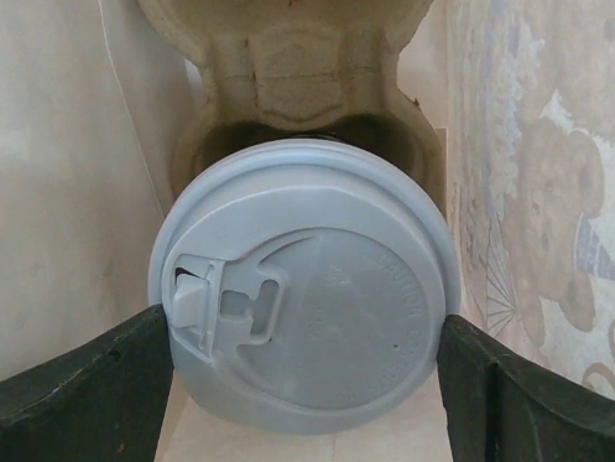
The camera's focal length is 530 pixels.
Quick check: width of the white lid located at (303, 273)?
78 mm wide.
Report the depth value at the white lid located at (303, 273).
The white lid located at (303, 273) sits about 137 mm away.
